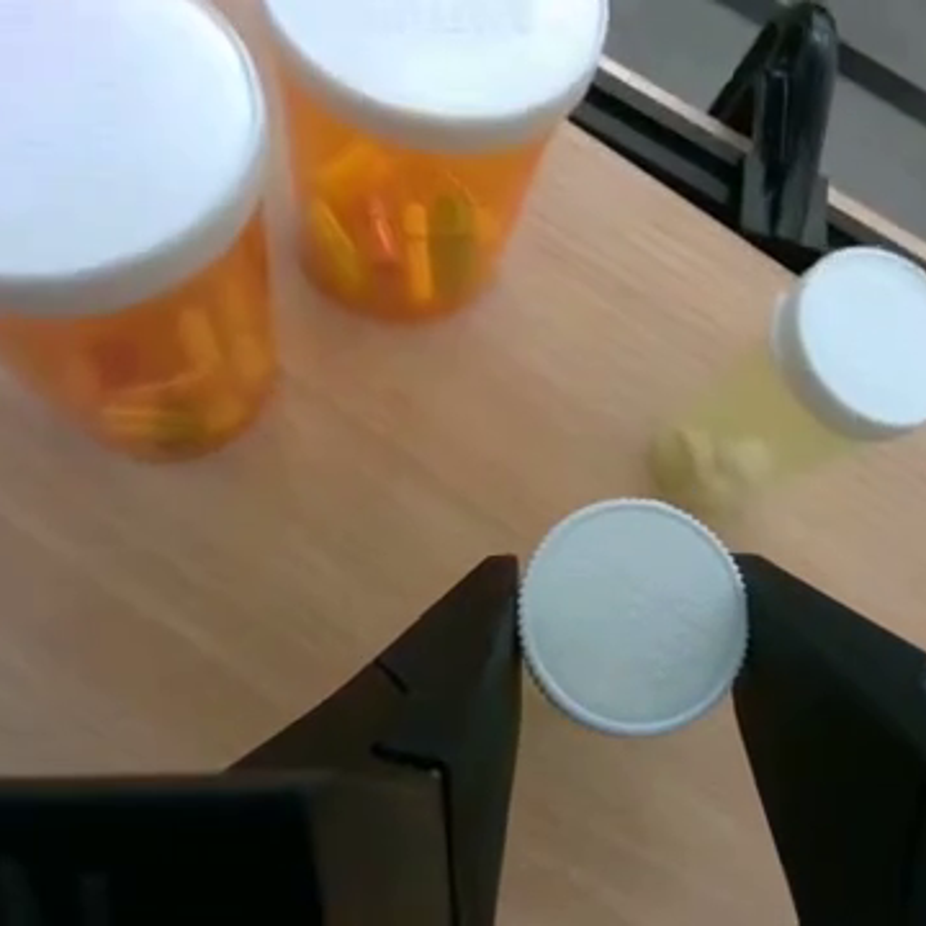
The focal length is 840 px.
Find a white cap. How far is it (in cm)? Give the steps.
Position in the image: (451, 75)
Edges: (291, 75), (592, 75)
Size in pixels = 592 - 291 = 301 px
True size ≈ 3.6 cm
Depth = focal length * true size / size in pixels = 840 * 3.6 / 301 = 10.0 cm
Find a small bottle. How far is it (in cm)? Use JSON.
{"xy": [852, 381], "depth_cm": 10.8}
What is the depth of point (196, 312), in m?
0.096
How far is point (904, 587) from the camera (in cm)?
17.2
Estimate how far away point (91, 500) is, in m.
0.138
